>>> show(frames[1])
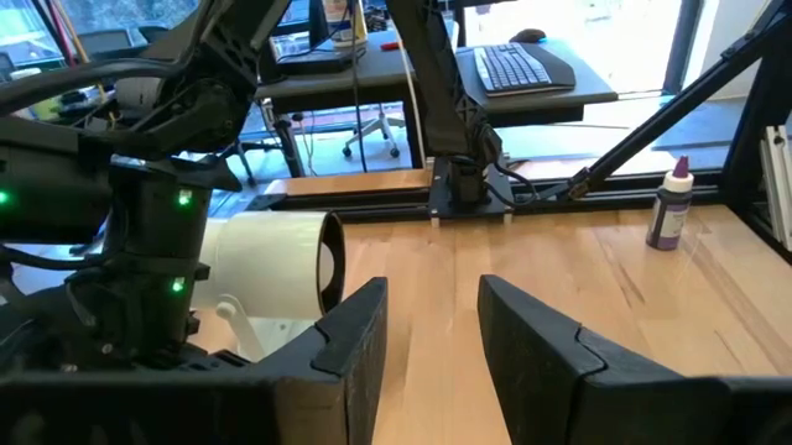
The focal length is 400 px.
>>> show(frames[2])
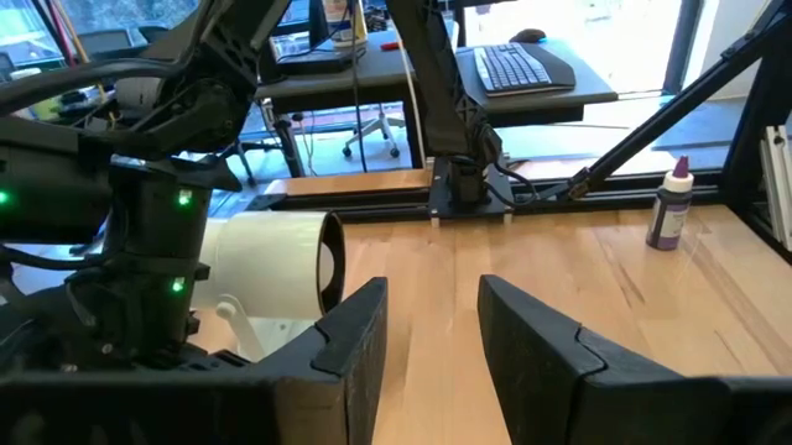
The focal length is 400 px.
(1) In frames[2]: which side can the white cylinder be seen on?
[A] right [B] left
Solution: B
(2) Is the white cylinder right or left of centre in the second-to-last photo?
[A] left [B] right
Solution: A
